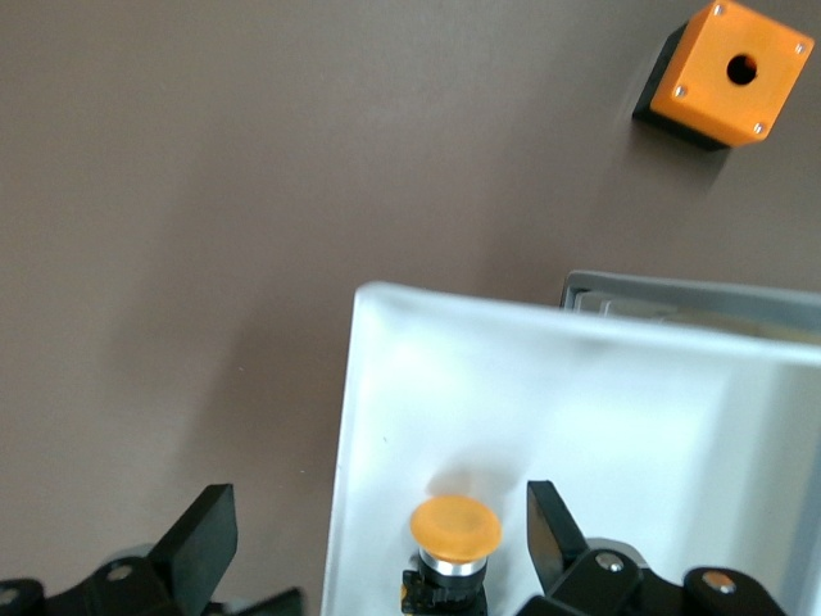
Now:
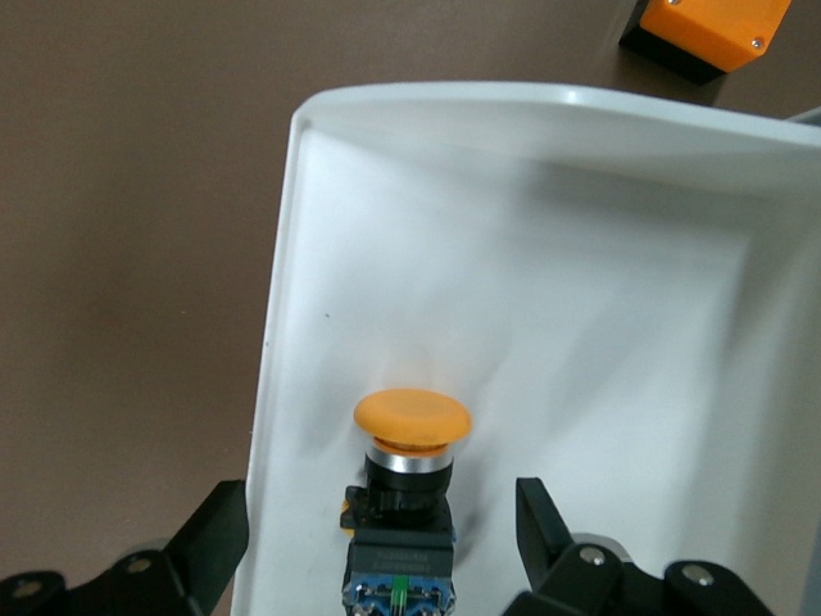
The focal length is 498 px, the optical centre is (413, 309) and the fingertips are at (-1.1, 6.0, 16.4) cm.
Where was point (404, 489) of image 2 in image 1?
[450, 587]
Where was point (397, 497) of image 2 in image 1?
[445, 593]
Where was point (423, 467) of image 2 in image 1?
[464, 571]
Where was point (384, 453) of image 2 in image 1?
[433, 558]
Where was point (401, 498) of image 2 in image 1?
[448, 593]
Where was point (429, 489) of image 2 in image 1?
[469, 586]
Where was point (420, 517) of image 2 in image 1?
[462, 604]
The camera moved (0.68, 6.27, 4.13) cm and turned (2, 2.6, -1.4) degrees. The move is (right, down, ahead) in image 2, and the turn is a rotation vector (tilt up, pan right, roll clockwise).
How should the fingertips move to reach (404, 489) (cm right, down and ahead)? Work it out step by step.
Same point in image 1: (450, 587)
Lens distortion: small
Without the rotation = (450, 587) rotated by (-2, -2.6, 1.4) degrees = (421, 610)
Shift in y = 610 − 489 = 121 px
Pixels from centre = 610 − 309 = 301 px
Depth = (focal length × move down − pixels from centre × move ahead) / shift = (498 × 6.27 − 301 × 4.13) / 121 = (3122.46 − 1243.13) / 121 = 1879.33 / 121 = 15.5 cm
Right of the camera = (x − centre x) × depth / focal length = (404 − 413) × 15.5 / 498 = -0.3 cm
Down from the camera = (y − centre y) × depth / focal length = (489 − 309) × 15.5 / 498 = 5.6 cm
From the fingertips = (right, down, depth) − fingertips = (-0.3, 5.6, 15.5) − (-1.1, 6.0, 16.4) = (0.8, -0.4, -0.9) cm
Would closing now pinch that exact spot? yes
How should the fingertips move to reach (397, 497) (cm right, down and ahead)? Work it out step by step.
Same point in image 1: (445, 593)
Lens distortion: small
Without the rotation = (445, 593) rotated by (-2, -2.6, 1.4) degrees = (415, 616)
Shift in y = 616 − 497 = 119 px
Pixels from centre = 616 − 309 = 307 px
Depth = (focal length × move down − pixels from centre × move ahead) / shift = (498 × 6.27 − 307 × 4.13) / 119 = (3122.46 − 1267.91) / 119 = 1854.55 / 119 = 15.6 cm
Right of the camera = (x − centre x) × depth / focal length = (397 − 413) × 15.6 / 498 = -0.5 cm
Down from the camera = (y − centre y) × depth / focal length = (497 − 309) × 15.6 / 498 = 5.9 cm
From the fingertips = (right, down, depth) − fingertips = (-0.5, 5.9, 15.6) − (-1.1, 6.0, 16.4) = (0.6, -0.1, -0.8) cm
Would closing now pinch that exact spot? yes
